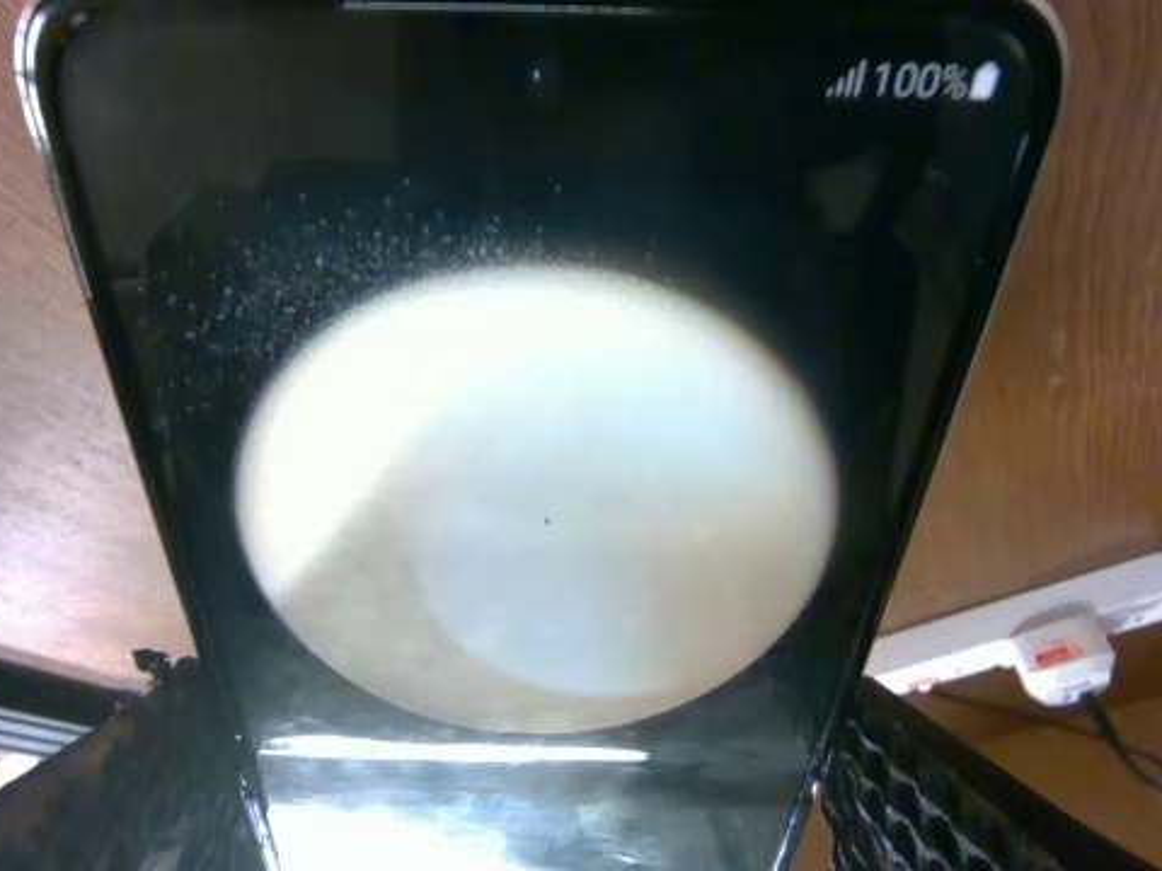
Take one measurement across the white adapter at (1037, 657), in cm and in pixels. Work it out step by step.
True span ≈ 6.4 cm
Endpoints: (1019, 597), (1051, 703)
Span in the image = √((1051 − 1019)² + (703 − 597)²) = 111 px
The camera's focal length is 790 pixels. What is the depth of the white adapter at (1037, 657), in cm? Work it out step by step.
Depth = focal length × true span ÷ span in the image = 790 × 6.4 ÷ 111 = 45.5 cm
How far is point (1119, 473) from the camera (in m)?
0.381
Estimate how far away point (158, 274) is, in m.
0.061
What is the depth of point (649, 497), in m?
0.070
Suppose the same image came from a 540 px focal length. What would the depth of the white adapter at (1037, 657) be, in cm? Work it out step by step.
Depth = focal length × true span ÷ span in the image = 540 × 6.4 ÷ 111 = 31.1 cm
